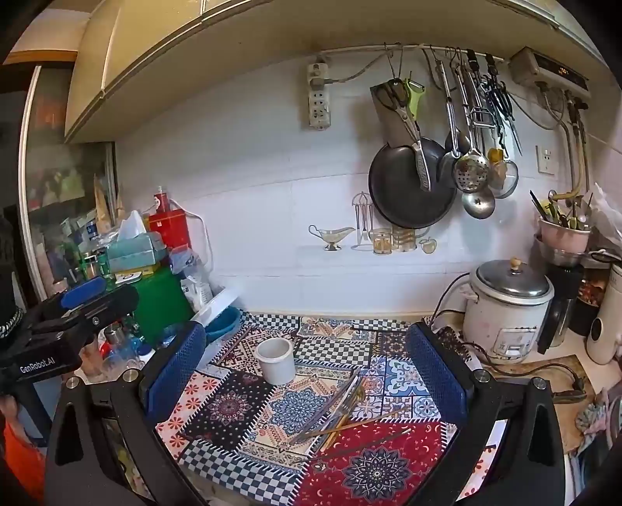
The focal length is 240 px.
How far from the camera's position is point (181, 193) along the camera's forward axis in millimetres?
772

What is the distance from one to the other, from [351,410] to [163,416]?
47.4 cm

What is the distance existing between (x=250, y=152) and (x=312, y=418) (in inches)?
28.17

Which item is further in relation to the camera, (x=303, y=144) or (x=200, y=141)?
(x=200, y=141)

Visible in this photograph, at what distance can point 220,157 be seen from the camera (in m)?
0.691

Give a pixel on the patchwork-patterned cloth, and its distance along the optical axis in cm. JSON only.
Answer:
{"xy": [241, 412], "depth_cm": 44.1}

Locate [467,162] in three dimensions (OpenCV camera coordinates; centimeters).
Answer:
(38.3, -22.1, 43.3)

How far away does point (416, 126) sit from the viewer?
0.450 metres

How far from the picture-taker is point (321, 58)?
48.6cm

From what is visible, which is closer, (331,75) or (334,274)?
(331,75)

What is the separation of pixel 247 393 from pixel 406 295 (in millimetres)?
525

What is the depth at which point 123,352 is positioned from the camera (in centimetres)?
48.5

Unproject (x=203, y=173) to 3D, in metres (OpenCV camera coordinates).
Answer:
(-0.336, -0.283, 0.723)

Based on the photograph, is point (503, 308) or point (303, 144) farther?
point (303, 144)

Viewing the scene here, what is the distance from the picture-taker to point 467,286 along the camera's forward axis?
1.670ft

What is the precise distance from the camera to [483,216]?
462 mm

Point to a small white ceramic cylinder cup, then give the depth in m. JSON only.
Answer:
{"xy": [276, 360], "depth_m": 0.494}

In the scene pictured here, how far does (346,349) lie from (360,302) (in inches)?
6.26

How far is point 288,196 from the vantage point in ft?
2.220
